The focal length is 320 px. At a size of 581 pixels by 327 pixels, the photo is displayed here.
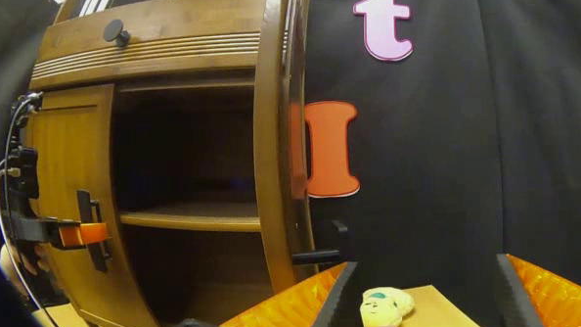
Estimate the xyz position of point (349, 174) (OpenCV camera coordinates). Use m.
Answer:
(0.198, 0.043, 1.041)

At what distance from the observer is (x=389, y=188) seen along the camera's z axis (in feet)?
3.343

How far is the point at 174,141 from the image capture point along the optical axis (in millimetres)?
862

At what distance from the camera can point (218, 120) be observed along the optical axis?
33.33 inches

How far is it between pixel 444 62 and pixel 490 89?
0.710 ft

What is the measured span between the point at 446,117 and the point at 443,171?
221 millimetres

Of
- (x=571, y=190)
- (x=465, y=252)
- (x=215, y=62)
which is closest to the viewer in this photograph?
(x=215, y=62)

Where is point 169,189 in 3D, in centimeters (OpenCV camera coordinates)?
(-35.8, 8.9, 86.0)

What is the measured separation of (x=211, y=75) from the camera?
441 millimetres

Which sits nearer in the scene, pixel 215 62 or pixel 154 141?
pixel 215 62

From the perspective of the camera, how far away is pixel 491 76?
0.954 meters

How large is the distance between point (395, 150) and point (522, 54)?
2.003ft

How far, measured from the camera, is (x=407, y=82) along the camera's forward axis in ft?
3.311

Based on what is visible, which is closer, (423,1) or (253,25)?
(253,25)

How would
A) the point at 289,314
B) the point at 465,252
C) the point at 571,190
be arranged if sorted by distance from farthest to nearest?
the point at 465,252, the point at 571,190, the point at 289,314

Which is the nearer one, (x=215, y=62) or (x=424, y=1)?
(x=215, y=62)

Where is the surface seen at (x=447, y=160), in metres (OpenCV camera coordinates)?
(0.536, -0.007, 0.978)

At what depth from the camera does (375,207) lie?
1.030 metres

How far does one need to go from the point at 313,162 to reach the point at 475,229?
0.636 m

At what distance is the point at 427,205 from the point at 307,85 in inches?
24.79

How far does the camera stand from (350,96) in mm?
1039

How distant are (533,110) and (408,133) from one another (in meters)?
0.445

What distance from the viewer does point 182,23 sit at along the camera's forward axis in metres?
0.442
